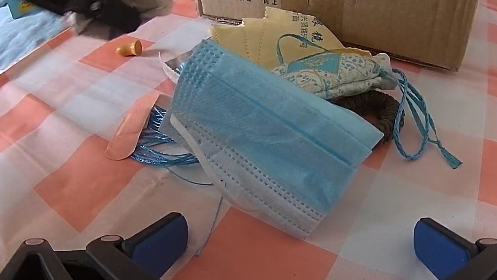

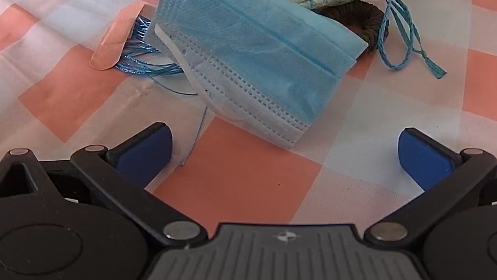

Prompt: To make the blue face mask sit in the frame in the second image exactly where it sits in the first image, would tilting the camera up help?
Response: Yes

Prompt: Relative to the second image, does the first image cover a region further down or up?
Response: Up

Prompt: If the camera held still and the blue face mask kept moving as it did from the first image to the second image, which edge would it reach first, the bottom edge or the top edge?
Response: The top edge

